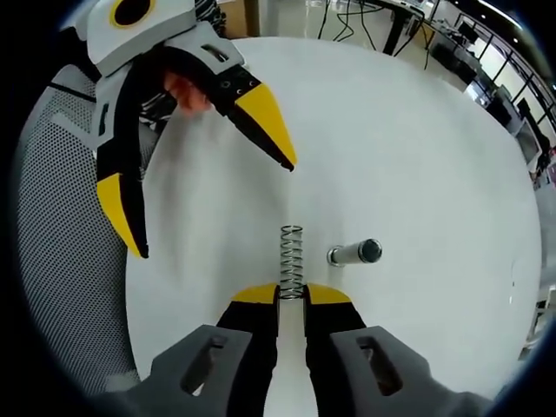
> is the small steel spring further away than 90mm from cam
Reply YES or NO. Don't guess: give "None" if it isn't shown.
YES.
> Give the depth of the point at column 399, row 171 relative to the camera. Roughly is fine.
158mm.
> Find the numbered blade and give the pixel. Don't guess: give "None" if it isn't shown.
None
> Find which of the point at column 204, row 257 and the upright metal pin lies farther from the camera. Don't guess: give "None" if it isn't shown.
The point at column 204, row 257.
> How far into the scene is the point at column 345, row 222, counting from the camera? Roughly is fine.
141mm.
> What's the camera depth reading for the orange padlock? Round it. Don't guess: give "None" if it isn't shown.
None
